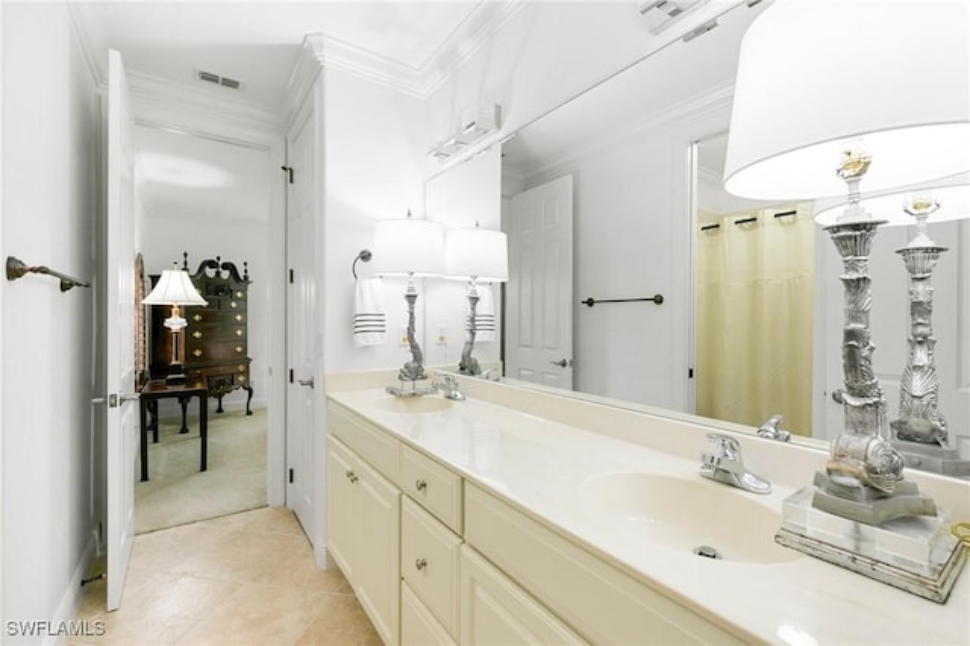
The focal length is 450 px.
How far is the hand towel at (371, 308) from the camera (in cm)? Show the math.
Edges: (367, 278), (369, 346)
Real span ≈ 33.6 cm
Span in the image = √((369 - 367)² + (346 - 278)²) = 68 px
Distance = focal length × real span / span in the image = 450 × 33.6 / 68 = 222.4 cm
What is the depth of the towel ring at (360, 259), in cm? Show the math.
Edges: (370, 250), (352, 276)
Real span ≈ 16.0 cm
Span in the image = √((370 - 352)² + (276 - 250)²) = 32 px
Distance = focal length × real span / span in the image = 450 × 16.0 / 32 = 225.0 cm
